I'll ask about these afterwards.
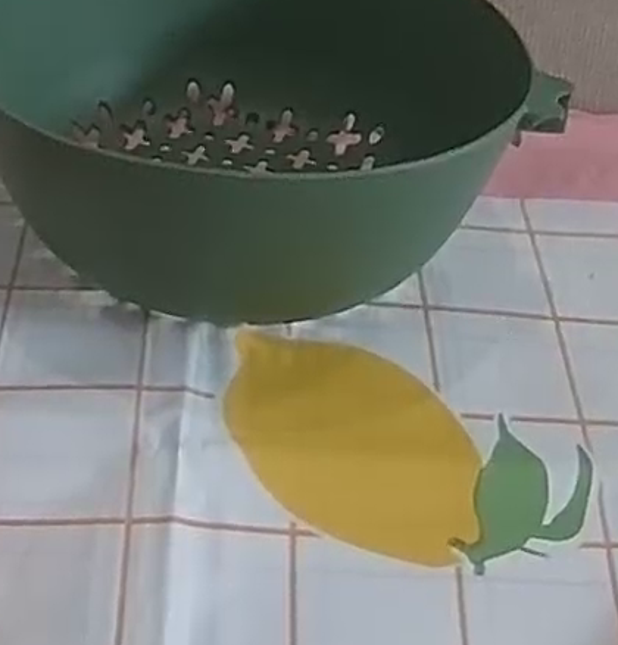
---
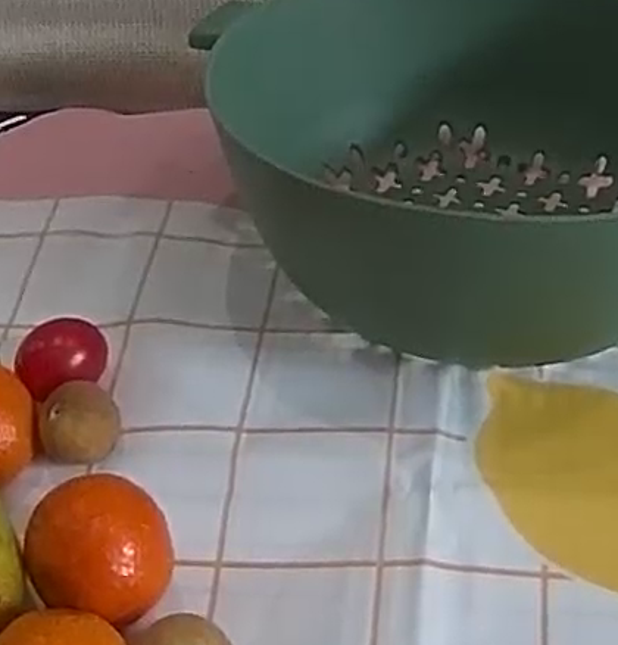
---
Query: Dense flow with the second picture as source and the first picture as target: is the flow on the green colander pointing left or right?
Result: left
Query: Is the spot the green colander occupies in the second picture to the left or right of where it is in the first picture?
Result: right
